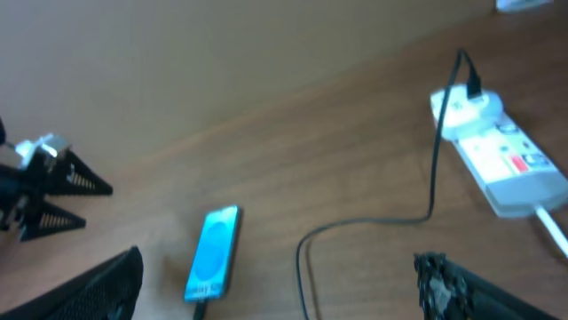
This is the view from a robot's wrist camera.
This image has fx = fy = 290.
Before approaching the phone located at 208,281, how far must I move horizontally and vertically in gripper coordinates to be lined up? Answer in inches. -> 4.0 in left, 9.6 in down.
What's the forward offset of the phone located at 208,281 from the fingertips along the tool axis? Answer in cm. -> 21.6 cm.
